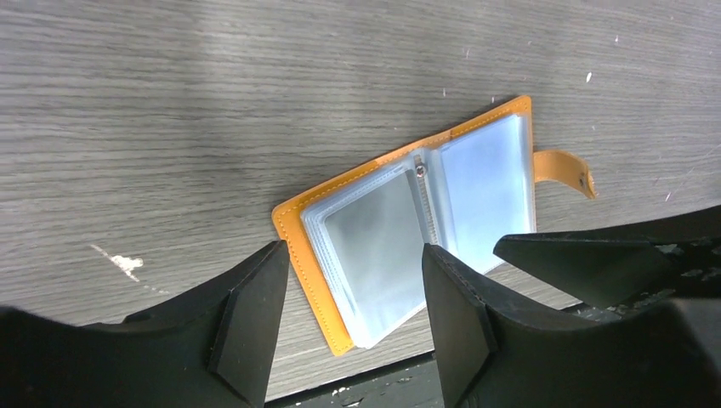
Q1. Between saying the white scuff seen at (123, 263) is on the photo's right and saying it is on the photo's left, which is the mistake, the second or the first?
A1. the first

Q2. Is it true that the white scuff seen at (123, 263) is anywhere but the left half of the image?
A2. no

